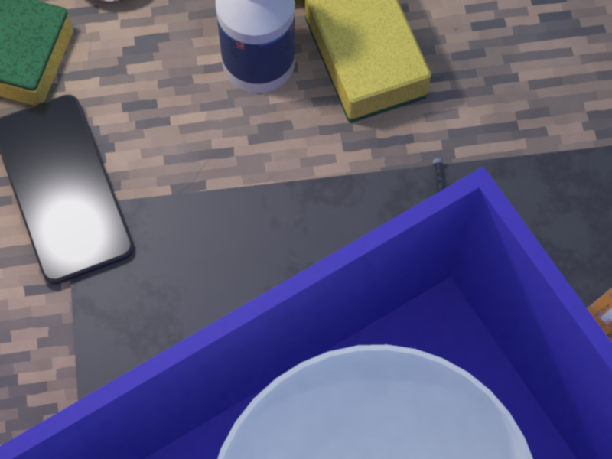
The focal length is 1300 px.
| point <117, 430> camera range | 82 centimeters |
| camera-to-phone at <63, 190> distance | 99 centimeters |
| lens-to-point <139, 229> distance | 98 centimeters |
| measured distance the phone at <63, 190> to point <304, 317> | 25 centimeters |
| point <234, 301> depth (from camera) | 96 centimeters |
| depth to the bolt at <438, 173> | 100 centimeters |
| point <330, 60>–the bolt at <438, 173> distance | 12 centimeters |
